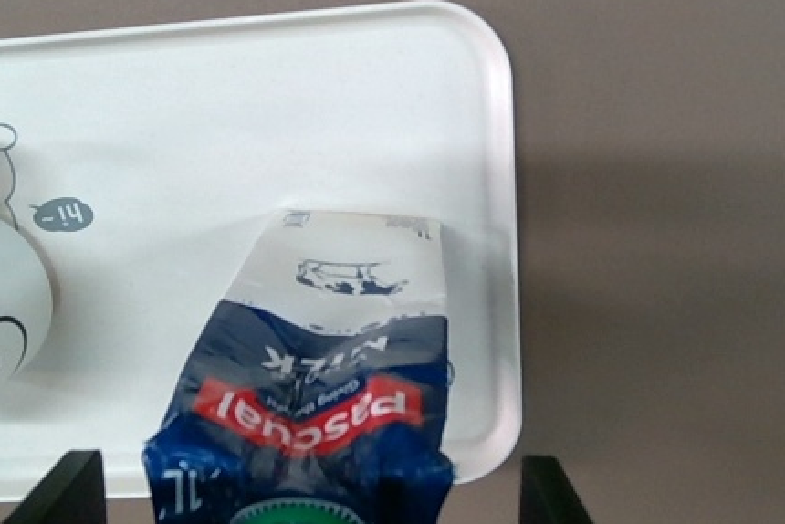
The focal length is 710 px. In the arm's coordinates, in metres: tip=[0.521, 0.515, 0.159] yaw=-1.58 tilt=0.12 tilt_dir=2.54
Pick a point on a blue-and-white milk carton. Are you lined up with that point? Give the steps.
Blue-and-white milk carton: at (316, 378)
Going straight down, the gripper lands at: (319, 473)
Error right in the picture ≈ -0.002 m
Error up in the picture ≈ 0.016 m
Picture right, in the arm's axes = (cos(yaw), sin(yaw)) = (cos(-1.58), sin(-1.58)) = (-0.009, -1.000)
Picture up, in the arm's axes = (-sin(yaw), cos(yaw)) = (1.000, -0.009)
Move = error right × picture right + error up × picture up = -0.002 × (-0.009, -1.000) + 0.016 × (1.000, -0.009) = (0.016, 0.002) m
New position = tip + move = (0.521, 0.515) + (0.016, 0.002) = (0.537, 0.517) m
Distance to move = √(0.016² + 0.002²) = 0.016 m
Lined up (within 0.02 m)? 0.016 < 0.02, so yes
